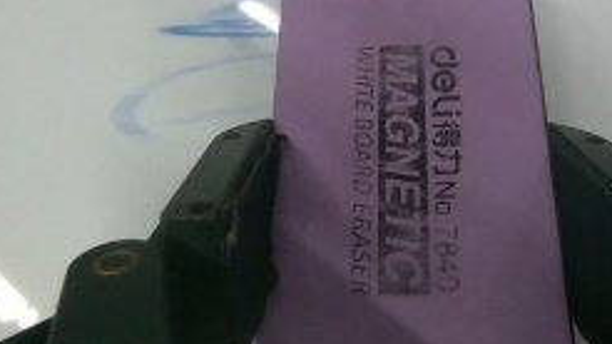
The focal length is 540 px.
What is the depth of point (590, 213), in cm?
7.5
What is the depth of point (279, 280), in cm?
8.3
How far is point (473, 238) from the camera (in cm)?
8.0
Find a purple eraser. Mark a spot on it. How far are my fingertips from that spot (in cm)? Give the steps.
Where the fingertips would meet: pixel (395, 168), depth ≈ 11.2 cm
Purple eraser: pixel (416, 340), depth ≈ 7.6 cm
Ahead = object depth - fingertip depth = 7.6 - 11.2 = -3.6 cm
Right of the fingertips ≈ 0.0 cm
Down from the fingertips ≈ 2.2 cm
Straight-line distance = √(ahead² + right² + down²) = √((-3.6)² + 0.0² + 2.2²) = 4.2 cm
